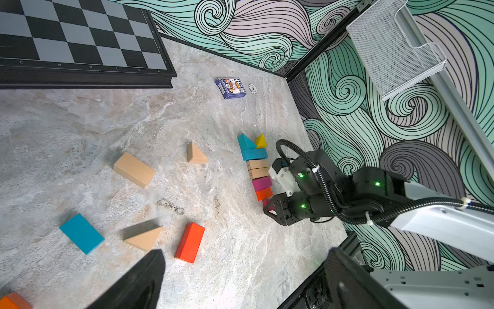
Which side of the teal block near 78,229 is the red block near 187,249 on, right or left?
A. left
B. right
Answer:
B
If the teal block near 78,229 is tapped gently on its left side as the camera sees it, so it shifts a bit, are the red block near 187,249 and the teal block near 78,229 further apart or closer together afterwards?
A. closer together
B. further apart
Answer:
A
